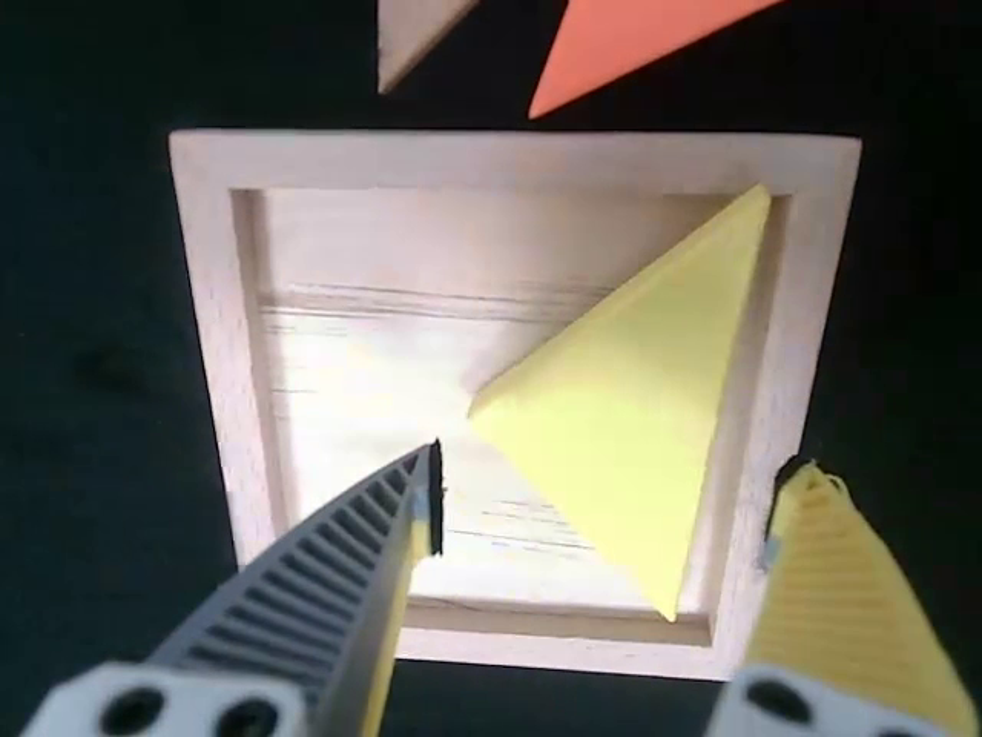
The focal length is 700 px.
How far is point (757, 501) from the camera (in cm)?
14.9
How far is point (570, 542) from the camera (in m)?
0.160
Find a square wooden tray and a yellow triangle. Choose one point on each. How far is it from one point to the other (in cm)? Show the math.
Square wooden tray: at (376, 272), depth ≈ 14.0 cm
Yellow triangle: at (605, 418), depth ≈ 13.6 cm
Offset across the image ≈ 5.4 cm
Depth offset = 14.0 − 13.6 = 0.4 cm
Total distance = √(offset across the image² + depth offset²) = √(5.4² + 0.4²) = 5.4 cm
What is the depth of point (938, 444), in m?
0.142
